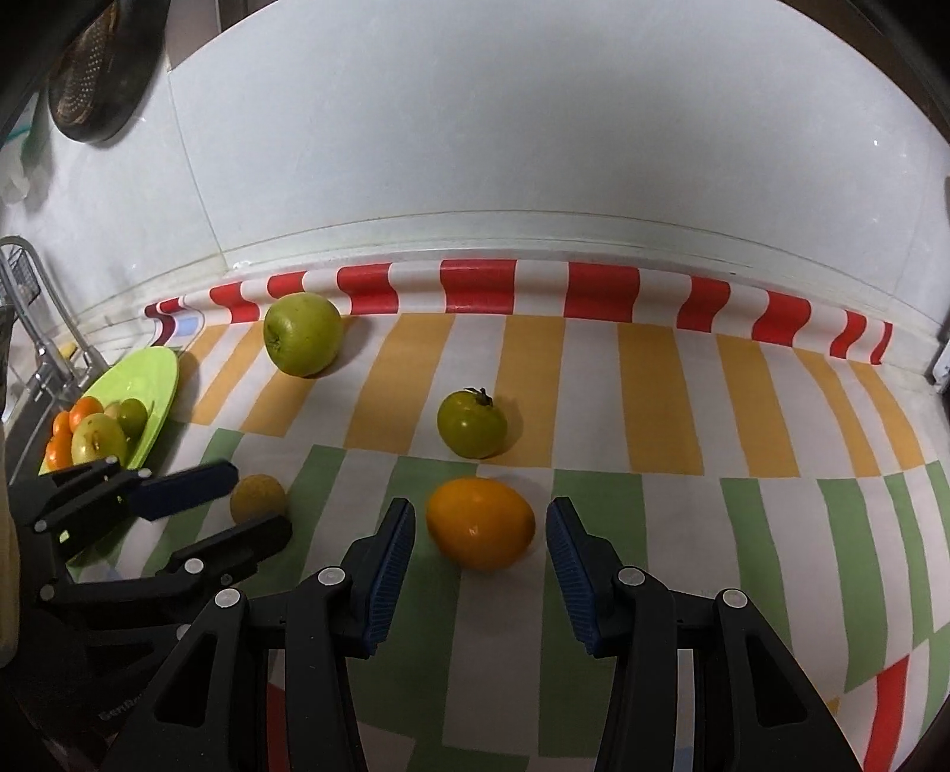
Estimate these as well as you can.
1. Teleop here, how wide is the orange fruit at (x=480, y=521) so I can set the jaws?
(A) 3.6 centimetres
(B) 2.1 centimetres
A
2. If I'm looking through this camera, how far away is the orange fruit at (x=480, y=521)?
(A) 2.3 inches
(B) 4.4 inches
B
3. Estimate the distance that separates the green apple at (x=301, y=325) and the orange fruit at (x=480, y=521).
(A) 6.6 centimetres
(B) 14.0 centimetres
B
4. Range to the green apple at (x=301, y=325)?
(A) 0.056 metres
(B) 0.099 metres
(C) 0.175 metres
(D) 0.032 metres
C
